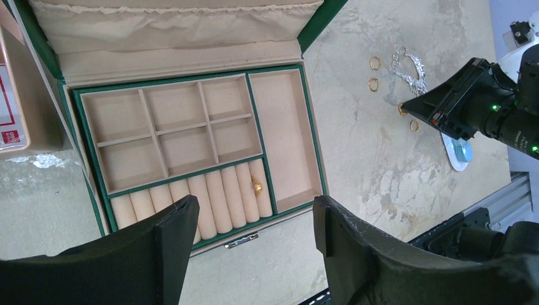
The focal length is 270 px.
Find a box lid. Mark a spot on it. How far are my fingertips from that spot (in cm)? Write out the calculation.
Where the fingertips would meet: at (259, 201), depth ≈ 14.8 cm
Box lid: at (102, 44), depth ≈ 20.6 cm
Ahead = object depth - fingertip depth = 20.6 - 14.8 = 5.8 cm
Right of the fingertips ≈ -12.3 cm
Down from the fingertips ≈ -10.9 cm
Total distance = sqrt(ahead^2 + right^2 + down^2) = sqrt(5.8^2 + (-12.3)^2 + (-10.9)^2) = 17.4 cm
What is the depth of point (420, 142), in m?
0.481
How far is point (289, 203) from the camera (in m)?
0.304
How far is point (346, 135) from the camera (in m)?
0.406
